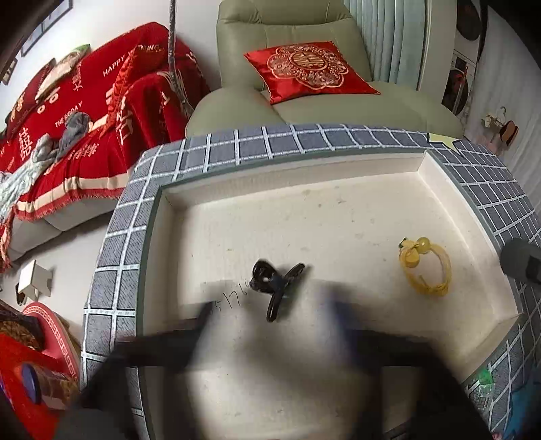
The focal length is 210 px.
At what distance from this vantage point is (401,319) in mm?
116

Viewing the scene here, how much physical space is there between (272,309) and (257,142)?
0.212 metres

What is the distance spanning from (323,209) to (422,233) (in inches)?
3.84

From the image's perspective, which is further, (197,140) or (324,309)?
(197,140)

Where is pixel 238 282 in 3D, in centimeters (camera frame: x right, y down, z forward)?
(-2.4, 3.6, 14.4)

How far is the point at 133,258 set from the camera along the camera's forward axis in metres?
0.158

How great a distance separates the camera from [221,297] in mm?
138

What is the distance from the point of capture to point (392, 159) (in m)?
0.186

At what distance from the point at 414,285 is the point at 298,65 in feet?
2.535

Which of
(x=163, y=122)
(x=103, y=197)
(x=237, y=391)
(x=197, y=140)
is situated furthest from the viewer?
(x=103, y=197)

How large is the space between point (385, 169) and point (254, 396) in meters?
0.235

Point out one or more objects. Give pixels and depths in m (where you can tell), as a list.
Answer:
- shallow white tray (304,176): 0.188 m
- black hair clip (276,288): 0.124 m
- red cushion (307,70): 0.565 m
- red throw (100,153)

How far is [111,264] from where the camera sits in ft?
0.504

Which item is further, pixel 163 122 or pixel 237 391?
pixel 163 122

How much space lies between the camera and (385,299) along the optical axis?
12.6 centimetres

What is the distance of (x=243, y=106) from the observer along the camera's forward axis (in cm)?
48.6

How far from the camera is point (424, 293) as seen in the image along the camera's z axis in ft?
0.403

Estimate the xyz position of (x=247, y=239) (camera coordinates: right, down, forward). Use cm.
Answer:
(-2.0, 0.6, 16.5)
